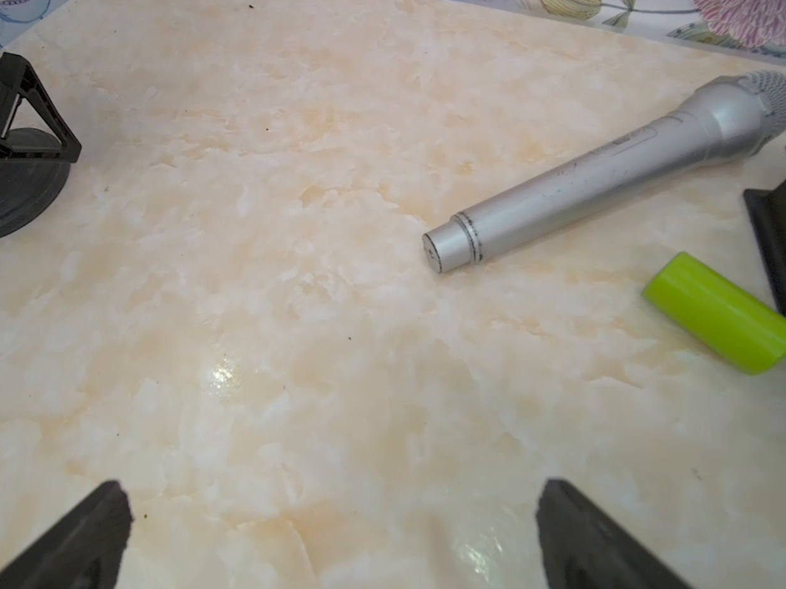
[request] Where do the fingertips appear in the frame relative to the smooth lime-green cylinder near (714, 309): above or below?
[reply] Below
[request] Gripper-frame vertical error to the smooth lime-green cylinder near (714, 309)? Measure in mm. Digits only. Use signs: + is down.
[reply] 26
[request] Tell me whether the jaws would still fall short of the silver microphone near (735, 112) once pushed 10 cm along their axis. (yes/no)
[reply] Yes
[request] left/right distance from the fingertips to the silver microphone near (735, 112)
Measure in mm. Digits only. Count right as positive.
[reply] 241
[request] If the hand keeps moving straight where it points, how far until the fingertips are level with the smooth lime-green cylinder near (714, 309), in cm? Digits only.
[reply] 12.4
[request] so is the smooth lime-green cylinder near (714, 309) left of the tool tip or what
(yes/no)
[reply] No
